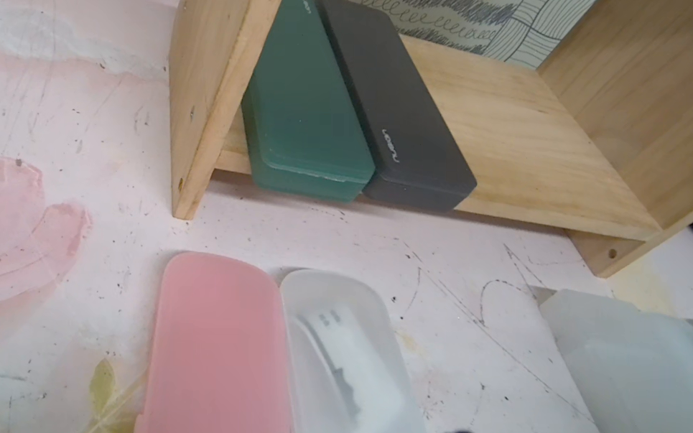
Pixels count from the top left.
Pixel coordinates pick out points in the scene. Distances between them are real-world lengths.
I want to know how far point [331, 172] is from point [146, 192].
0.131 meters.
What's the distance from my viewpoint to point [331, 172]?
0.283 meters.
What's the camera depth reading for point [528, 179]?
0.427 meters.
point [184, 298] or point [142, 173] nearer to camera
Point [184, 298].
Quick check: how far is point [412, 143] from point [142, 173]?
0.184 meters.
